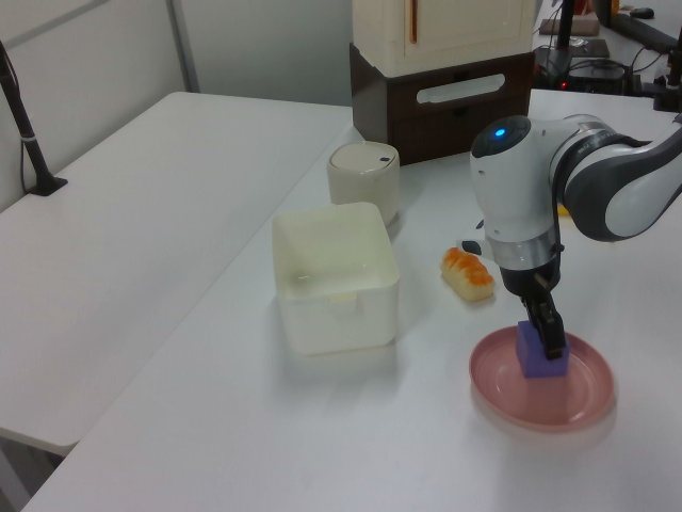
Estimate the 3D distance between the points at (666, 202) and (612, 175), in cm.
6.9
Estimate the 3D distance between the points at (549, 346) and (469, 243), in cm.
17.2
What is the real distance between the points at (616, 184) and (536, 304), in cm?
23.6
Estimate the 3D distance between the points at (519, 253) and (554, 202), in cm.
7.4
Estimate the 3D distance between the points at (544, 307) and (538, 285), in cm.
3.9
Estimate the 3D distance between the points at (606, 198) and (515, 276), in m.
0.195
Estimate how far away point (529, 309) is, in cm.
88.0
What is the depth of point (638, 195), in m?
0.664
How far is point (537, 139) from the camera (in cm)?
72.9
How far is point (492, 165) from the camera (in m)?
0.730
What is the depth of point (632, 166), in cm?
66.4
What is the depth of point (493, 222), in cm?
79.0
